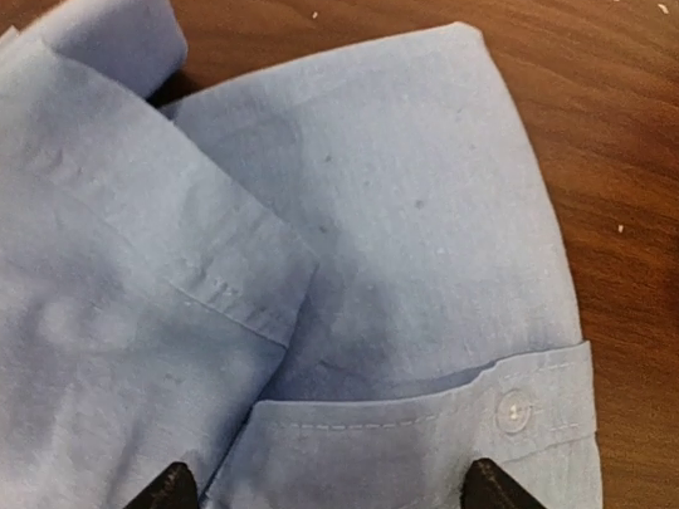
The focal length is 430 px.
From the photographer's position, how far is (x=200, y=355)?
3.87 inches

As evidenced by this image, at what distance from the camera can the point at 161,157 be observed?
8.3cm

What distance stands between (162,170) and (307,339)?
2.57 inches

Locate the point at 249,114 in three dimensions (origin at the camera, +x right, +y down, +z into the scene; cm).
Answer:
(-3.2, -4.9, 14.3)

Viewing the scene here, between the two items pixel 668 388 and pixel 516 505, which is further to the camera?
pixel 668 388

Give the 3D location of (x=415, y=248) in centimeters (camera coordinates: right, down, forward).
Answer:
(2.3, -0.2, 12.6)

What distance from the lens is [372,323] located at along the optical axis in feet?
0.404

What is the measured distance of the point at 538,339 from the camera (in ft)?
0.393

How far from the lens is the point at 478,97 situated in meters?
0.134

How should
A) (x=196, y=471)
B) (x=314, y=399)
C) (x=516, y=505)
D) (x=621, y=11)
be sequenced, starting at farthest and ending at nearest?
1. (x=621, y=11)
2. (x=314, y=399)
3. (x=196, y=471)
4. (x=516, y=505)

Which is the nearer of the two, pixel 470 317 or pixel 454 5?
pixel 470 317

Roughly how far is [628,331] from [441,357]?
0.245 ft

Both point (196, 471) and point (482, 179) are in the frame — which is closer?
point (196, 471)

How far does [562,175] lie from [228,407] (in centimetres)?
13.5

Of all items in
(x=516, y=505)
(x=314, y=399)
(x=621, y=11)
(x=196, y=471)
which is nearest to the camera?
(x=516, y=505)

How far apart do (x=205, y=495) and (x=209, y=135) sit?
11.7 cm

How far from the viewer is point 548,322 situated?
0.119m

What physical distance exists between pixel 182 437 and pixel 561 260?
0.122 metres

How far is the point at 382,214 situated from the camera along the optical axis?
12.9 centimetres

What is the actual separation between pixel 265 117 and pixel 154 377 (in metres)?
0.094

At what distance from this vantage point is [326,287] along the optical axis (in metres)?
0.127

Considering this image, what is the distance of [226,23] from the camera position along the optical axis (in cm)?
16.4

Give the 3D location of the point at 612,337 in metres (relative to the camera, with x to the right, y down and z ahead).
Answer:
(0.097, 0.029, 0.128)
